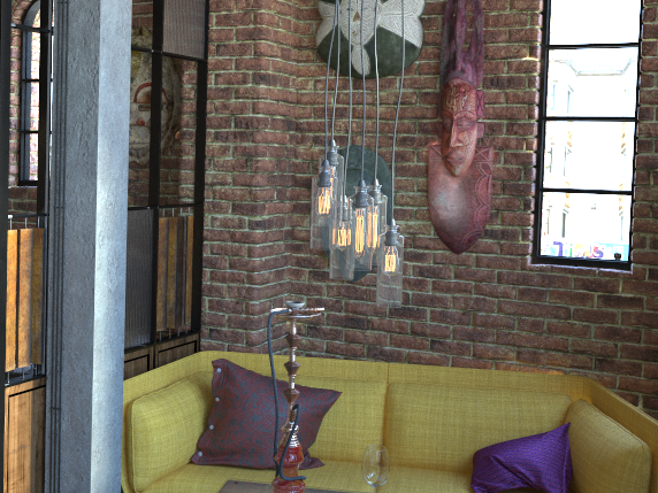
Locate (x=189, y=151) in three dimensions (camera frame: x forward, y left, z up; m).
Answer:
(4.68, 0.65, 0.45)

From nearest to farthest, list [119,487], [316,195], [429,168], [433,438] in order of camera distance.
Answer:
[316,195], [119,487], [433,438], [429,168]

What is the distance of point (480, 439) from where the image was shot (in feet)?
14.0

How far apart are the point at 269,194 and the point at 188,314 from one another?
0.67 metres

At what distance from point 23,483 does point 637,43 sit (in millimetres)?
3013

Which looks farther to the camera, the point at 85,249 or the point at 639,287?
the point at 639,287

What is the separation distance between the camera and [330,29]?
4.63 m

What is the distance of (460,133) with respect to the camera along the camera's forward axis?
14.6 feet

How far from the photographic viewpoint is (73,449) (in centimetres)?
363

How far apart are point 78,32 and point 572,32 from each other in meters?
2.16

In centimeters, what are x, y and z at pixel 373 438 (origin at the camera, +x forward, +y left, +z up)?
(435, -18, -81)

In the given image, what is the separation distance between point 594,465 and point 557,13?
75.7 inches

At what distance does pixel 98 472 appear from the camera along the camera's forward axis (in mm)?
3650

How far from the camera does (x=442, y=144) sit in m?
4.50

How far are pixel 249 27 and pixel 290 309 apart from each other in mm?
1919

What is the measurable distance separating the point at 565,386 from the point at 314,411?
1075 mm

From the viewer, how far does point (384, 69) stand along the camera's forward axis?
181 inches

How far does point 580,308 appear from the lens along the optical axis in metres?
4.42

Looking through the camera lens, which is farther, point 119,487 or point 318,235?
point 119,487

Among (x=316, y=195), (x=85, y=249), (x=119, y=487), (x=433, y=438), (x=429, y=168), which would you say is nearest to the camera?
(x=316, y=195)

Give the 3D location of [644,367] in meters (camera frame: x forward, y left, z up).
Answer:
(4.33, -1.28, -0.49)

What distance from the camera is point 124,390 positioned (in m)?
3.92

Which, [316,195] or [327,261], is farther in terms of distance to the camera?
[327,261]
